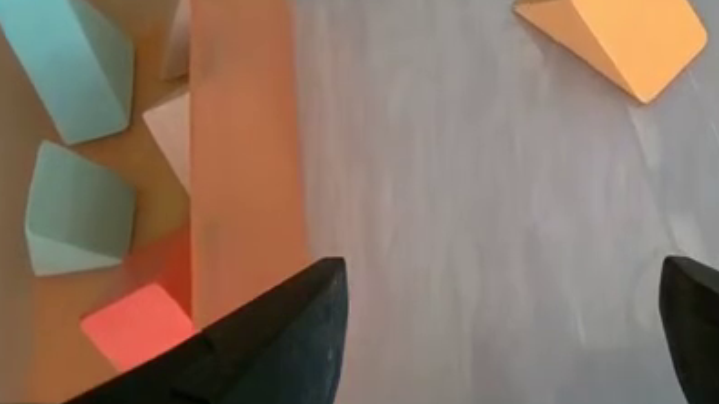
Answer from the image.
If I put my fingers on the right side of the green block seen at (81, 208), from the camera's view, are they between the green block seen at (81, 208) and the orange block seen at (607, 2)?
=> Yes.
Which image direction, left or right, takes a centred tool toward the green block seen at (81, 208)?
=> Left.
